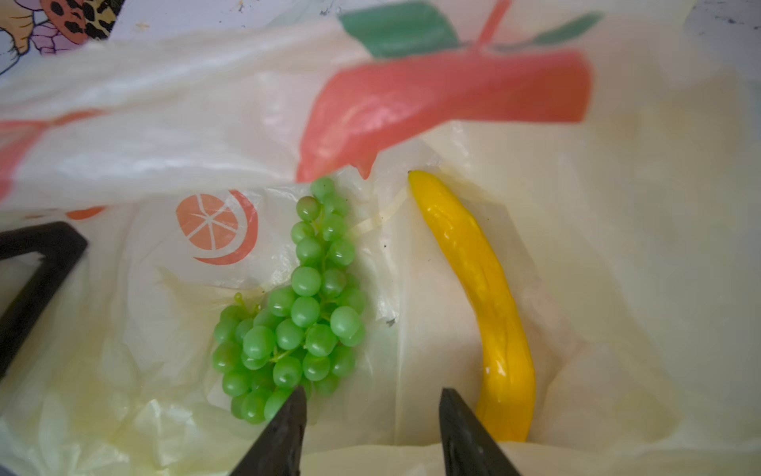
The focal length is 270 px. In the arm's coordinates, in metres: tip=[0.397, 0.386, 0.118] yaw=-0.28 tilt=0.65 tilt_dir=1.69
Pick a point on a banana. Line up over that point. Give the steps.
Banana: pixel (482, 296)
Where the gripper would land: (411, 344)
Gap right in the image ~ 0.047 m
Gap up in the image ~ 0.032 m
Image right, in the arm's axes = (cos(yaw), sin(yaw)) = (cos(-0.28), sin(-0.28)) = (0.961, -0.276)
Image up, in the arm's axes = (-sin(yaw), cos(yaw)) = (0.276, 0.961)
Move = gap right * image right + gap up * image up = 0.047 * (0.961, -0.276) + 0.032 * (0.276, 0.961) = (0.054, 0.018) m
Goal = tip + move = (0.397, 0.386) + (0.054, 0.018) = (0.451, 0.404) m
Distance to move = sqrt(0.054**2 + 0.018**2) = 0.057 m
Lined up before the move (within 0.02 m)? 0.057 >= 0.02, so no
